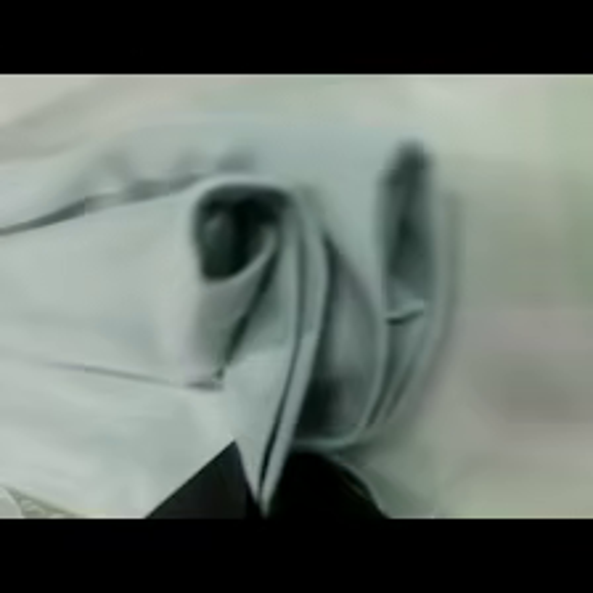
depth to the point at (215, 499) = 0.140m.
